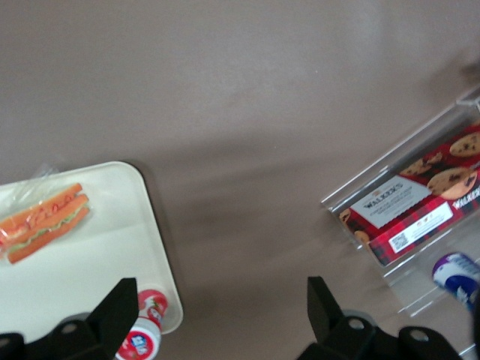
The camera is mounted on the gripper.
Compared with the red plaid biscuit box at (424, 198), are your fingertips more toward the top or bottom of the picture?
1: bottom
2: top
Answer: 1
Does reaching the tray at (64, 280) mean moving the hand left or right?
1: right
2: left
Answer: 2
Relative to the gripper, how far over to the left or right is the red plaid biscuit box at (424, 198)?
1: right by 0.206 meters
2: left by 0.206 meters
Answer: 1
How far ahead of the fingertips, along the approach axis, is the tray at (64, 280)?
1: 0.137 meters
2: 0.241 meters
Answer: 2
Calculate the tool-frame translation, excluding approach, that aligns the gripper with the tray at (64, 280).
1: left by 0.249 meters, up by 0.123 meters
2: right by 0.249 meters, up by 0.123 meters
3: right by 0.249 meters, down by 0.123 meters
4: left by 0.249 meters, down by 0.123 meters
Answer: 4
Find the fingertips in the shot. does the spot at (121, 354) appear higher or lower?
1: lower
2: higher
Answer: 1
